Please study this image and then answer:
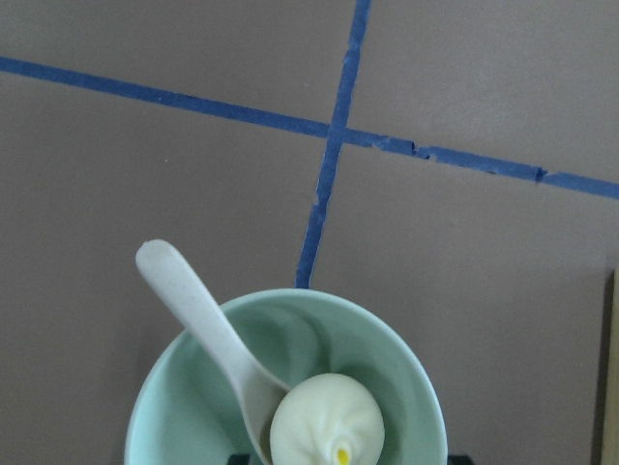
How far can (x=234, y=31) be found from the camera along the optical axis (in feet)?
0.993

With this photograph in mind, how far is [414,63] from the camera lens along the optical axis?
297 mm

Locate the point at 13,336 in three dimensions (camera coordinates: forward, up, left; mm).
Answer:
(264, -62, 176)

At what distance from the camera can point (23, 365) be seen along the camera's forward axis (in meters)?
0.260

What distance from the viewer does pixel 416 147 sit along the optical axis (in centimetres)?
28.5

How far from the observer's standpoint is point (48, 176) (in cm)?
28.3

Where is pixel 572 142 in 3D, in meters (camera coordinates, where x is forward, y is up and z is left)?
(0.285, 0.056, -0.167)

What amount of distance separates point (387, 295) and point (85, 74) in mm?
245

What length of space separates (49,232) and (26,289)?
0.118ft

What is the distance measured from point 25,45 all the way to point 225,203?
0.181m

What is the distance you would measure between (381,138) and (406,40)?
2.85 inches

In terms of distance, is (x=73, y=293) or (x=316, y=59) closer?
(x=73, y=293)

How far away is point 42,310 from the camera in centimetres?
26.6

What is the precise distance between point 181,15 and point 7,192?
16.2cm

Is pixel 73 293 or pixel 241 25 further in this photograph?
pixel 241 25

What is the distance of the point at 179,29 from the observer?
0.304 m

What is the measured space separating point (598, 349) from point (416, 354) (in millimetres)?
107

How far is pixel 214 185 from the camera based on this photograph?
281 mm

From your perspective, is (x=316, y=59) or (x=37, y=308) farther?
(x=316, y=59)

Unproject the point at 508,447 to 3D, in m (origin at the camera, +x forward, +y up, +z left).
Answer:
(0.250, -0.121, -0.111)

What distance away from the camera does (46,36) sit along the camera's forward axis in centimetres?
30.4
